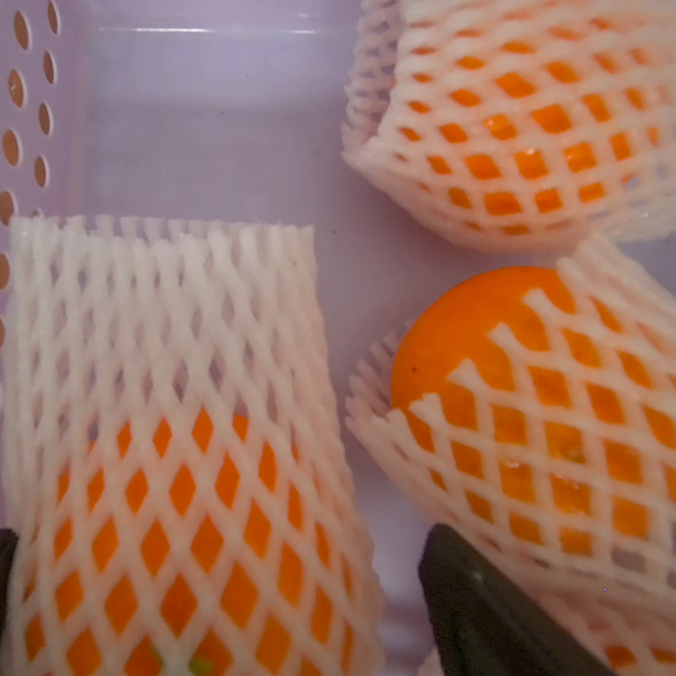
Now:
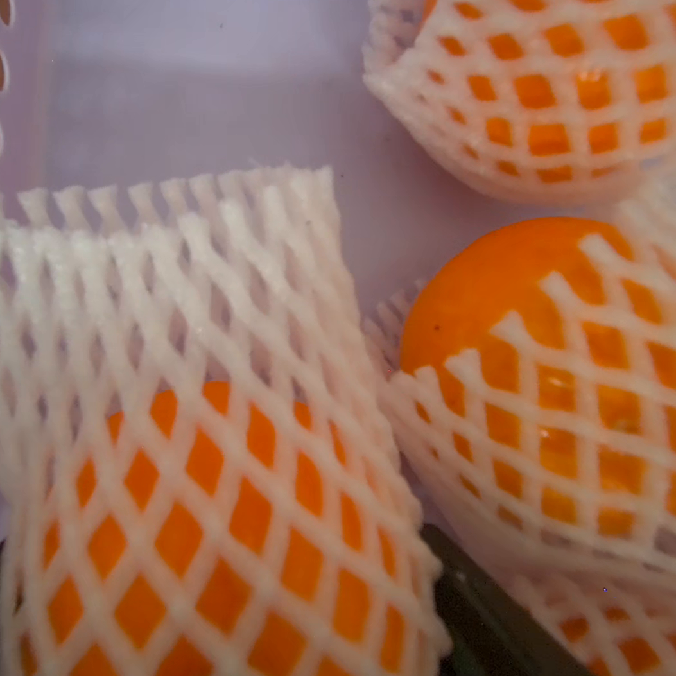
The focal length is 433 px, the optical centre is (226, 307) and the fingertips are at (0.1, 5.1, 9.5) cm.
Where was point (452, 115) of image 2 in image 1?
[417, 185]
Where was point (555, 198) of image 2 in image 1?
[519, 247]
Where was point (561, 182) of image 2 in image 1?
[521, 234]
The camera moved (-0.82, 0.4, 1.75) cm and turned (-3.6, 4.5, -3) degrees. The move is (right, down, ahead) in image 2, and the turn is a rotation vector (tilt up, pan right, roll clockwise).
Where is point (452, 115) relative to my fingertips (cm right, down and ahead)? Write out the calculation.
Match in image 1: (417, 185)
Lens distortion: small
With the camera's turn undone = (417, 185) rotated by (3.6, -4.5, 3) degrees = (387, 169)
Shift in x = 387 - 452 = -65 px
Pixels from centre = 387 - 226 = 161 px
Depth = (focal length * move right - pixels from centre * move ahead) / shift = (433 * (-0.82) - 161 * 1.75) / (-65) = (-355.06 - 281.75) / (-65) = -636.81 / (-65) = 9.8 cm
Right of the camera ~ 5.1 cm
Down from the camera ~ -4.1 cm
From the fingertips = (right, down, depth) - fingertips = (5.1, -4.1, 9.8) - (0.1, 5.1, 9.5) = (5.0, -9.2, 0.3) cm
Between the fingers? no
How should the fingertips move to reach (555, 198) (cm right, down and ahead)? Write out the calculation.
Match in image 1: (519, 247)
Lens distortion: small
With the camera's turn undone = (519, 247) rotated by (3.6, -4.5, 3) degrees = (478, 237)
Shift in x = 478 - 555 = -77 px
Pixels from centre = 478 - 226 = 252 px
Depth = (focal length * move right - pixels from centre * move ahead) / shift = (433 * (-0.82) - 252 * 1.75) / (-77) = (-355.06 - 441) / (-77) = -796.06 / (-77) = 10.3 cm
Right of the camera ~ 7.9 cm
Down from the camera ~ -2.4 cm
From the fingertips = (right, down, depth) - fingertips = (7.9, -2.4, 10.3) - (0.1, 5.1, 9.5) = (7.8, -7.5, 0.8) cm
Between the fingers? no
